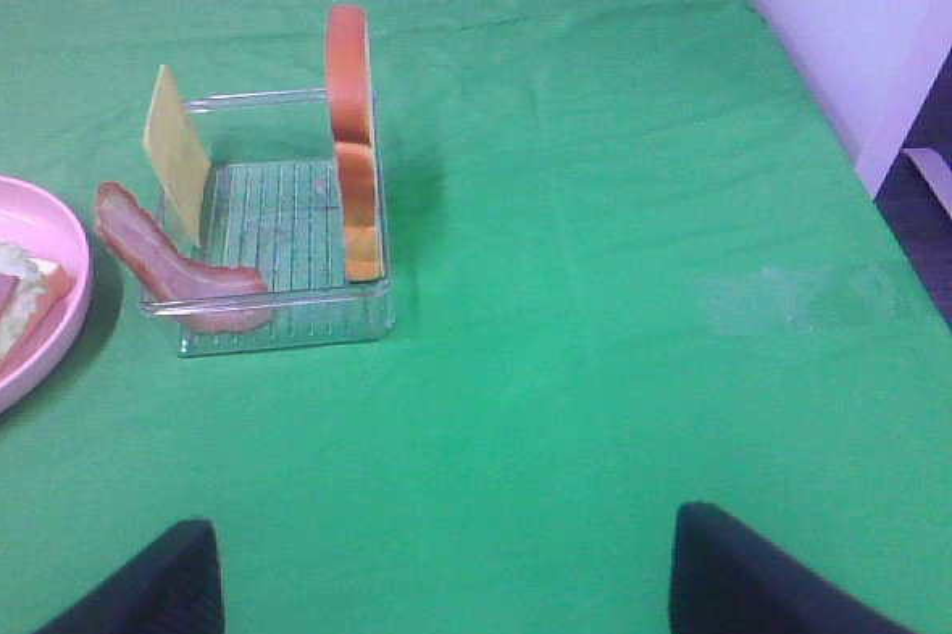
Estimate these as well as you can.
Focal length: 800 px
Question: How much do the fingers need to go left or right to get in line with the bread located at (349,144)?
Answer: 1.5 inches left

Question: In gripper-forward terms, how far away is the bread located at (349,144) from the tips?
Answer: 12.8 inches

